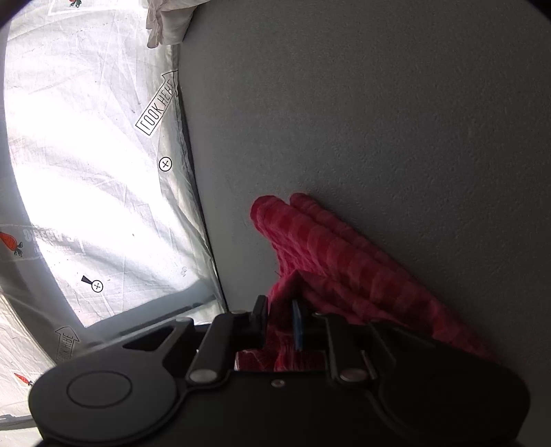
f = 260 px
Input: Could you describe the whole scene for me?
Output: A crumpled red cloth with a checked pattern lies on a plain dark grey surface, partly hidden behind a black gripper at the bottom. Along the left is a white sheet printed with small pictures and lettering, brightly lit in places and shadowed in others.
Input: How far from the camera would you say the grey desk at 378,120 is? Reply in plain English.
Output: I'd estimate 96 mm.
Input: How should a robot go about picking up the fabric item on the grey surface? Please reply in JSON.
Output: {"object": "red checked cloth", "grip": "pinch a raised fold gently", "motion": "lift slowly and let it hang loose", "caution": "avoid pressing the fingers hard into the surface"}
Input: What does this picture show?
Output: It shows a black gripper over a rumpled red checked cloth on a dark grey surface, with a white printed sheet along the left.
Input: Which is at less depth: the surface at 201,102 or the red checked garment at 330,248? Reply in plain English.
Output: The red checked garment at 330,248 is nearer.
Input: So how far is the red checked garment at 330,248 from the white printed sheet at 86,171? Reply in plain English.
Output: It comes to 471 mm.
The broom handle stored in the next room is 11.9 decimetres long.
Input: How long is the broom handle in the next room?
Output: 11.9 decimetres
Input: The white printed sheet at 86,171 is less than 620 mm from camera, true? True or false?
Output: true
